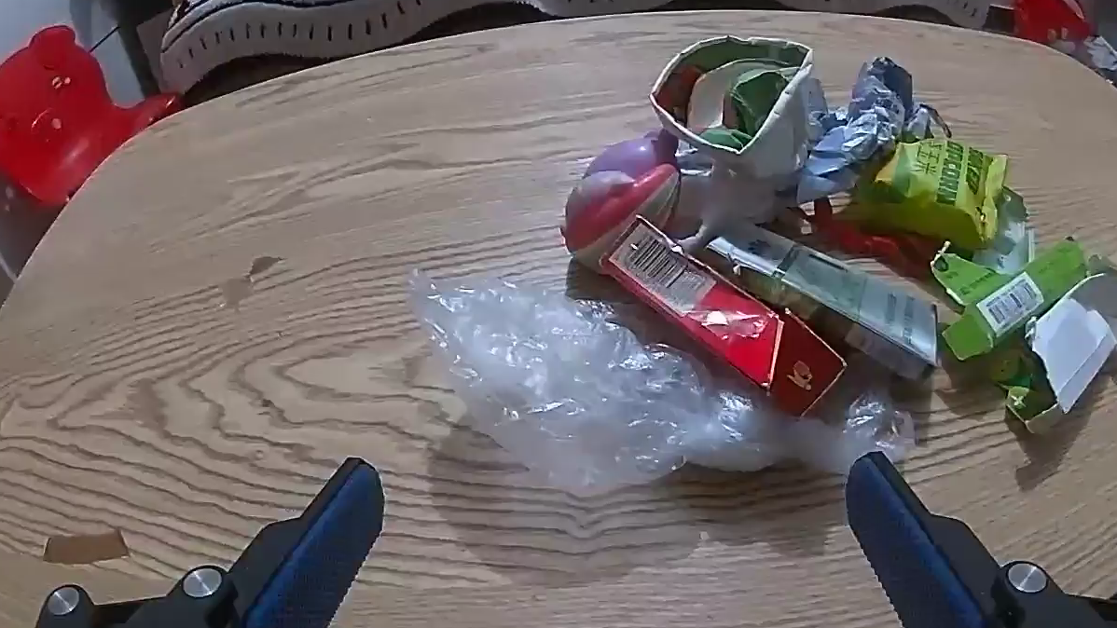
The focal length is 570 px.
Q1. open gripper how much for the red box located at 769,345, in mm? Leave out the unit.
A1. 23

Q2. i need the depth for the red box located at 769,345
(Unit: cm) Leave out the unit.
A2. 17.4

